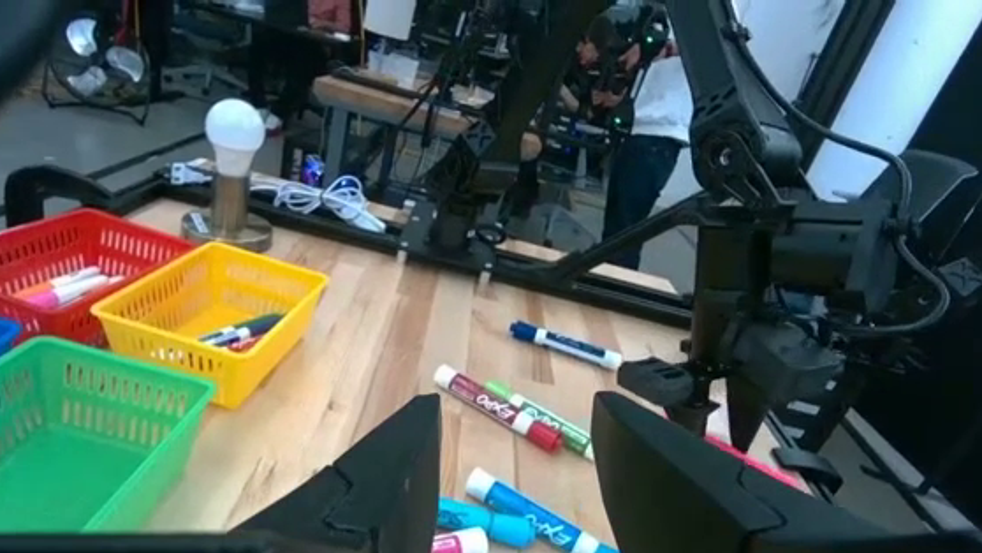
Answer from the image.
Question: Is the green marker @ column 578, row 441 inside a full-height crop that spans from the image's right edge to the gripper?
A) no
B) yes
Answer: B

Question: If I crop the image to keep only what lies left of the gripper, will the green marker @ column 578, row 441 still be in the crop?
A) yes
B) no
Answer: B

